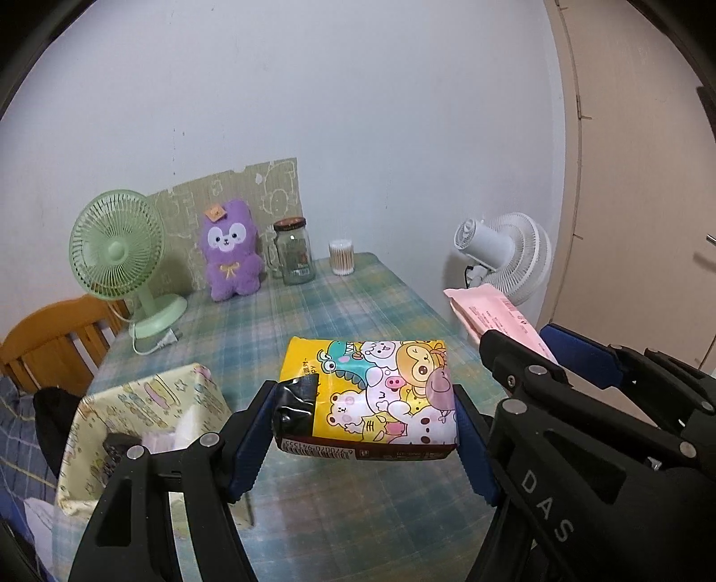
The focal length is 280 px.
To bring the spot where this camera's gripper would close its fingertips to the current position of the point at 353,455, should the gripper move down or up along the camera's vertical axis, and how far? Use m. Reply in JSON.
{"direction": "down", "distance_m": 0.020}

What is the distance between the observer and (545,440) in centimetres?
4.7

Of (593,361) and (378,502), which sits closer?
(593,361)

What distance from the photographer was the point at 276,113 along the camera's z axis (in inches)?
19.61

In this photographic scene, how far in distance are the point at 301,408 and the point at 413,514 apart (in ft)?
0.633

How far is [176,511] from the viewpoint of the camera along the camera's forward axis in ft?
0.426

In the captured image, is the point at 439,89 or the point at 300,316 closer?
the point at 300,316

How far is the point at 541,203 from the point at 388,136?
718 mm

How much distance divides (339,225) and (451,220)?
35.9cm

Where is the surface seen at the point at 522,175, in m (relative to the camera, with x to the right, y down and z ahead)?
(0.590, -0.505, 0.791)

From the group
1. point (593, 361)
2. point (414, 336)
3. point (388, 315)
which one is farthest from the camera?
point (388, 315)

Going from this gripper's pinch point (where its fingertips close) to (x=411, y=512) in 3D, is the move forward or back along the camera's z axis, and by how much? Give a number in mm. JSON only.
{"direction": "forward", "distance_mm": 73}

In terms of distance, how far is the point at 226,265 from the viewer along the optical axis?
0.544 metres

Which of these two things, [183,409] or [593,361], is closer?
[593,361]

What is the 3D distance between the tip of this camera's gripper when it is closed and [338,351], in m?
0.026

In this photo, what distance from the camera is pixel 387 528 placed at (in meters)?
0.192

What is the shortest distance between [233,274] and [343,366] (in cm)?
53.1

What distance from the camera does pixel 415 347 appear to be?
4.53 inches

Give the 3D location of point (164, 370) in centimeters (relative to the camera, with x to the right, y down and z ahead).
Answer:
(-34.2, 10.0, 38.4)

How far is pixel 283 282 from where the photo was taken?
2.056ft

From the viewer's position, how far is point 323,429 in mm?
97

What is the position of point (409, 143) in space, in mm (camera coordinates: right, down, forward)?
(132, -457, 637)

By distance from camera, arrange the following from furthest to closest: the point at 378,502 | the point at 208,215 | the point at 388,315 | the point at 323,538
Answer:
the point at 208,215 → the point at 388,315 → the point at 378,502 → the point at 323,538

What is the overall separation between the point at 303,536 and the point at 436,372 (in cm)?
21.3

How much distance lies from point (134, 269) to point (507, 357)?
22.76 inches

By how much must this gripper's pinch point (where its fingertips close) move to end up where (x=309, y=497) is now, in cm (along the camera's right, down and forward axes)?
(-5.0, 14.5, 9.3)

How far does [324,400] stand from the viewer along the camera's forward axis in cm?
10.3
